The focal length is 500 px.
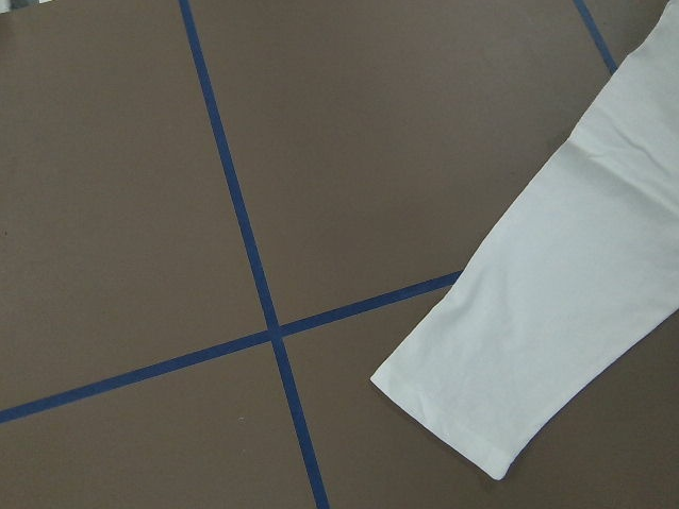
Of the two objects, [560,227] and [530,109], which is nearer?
[560,227]

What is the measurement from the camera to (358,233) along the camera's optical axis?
45.6 centimetres

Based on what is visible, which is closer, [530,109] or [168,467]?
[168,467]

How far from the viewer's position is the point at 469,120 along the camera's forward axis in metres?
0.49

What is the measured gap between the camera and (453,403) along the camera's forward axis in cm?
41.8

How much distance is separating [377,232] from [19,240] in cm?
32.5

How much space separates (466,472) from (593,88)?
389 millimetres

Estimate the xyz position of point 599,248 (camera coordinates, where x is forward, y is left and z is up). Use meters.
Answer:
(0.456, -0.240, 0.006)

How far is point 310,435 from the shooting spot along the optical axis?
16.19 inches

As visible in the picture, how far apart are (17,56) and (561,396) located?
1.996 feet

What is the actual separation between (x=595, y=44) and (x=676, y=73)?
87 mm

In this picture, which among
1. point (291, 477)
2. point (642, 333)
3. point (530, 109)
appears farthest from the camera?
point (530, 109)

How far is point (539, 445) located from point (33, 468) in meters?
0.42

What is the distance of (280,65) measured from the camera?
0.50 meters

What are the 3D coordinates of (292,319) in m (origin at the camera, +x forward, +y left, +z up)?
(0.435, 0.042, -0.057)

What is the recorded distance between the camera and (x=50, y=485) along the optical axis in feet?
1.30

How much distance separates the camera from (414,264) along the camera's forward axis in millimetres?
450

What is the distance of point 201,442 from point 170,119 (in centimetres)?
30.0

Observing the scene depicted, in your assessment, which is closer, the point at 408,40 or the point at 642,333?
the point at 642,333

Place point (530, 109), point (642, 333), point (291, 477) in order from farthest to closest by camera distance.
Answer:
point (530, 109)
point (642, 333)
point (291, 477)

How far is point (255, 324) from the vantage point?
43.3 cm

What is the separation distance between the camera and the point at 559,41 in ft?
1.68

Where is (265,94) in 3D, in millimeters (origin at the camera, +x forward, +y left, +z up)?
(489, 73, 159)
